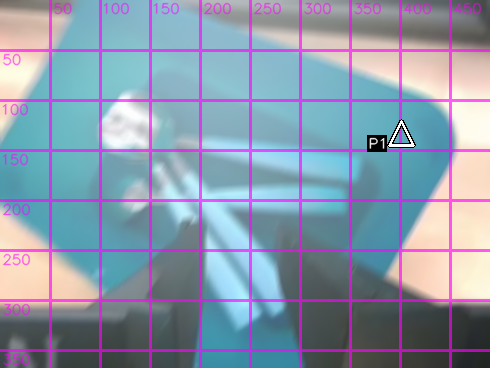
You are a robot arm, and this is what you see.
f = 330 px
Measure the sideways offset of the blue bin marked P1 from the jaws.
Right: 67 millimetres.

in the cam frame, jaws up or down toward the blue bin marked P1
Up.

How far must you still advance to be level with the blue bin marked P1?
Around 41 millimetres.

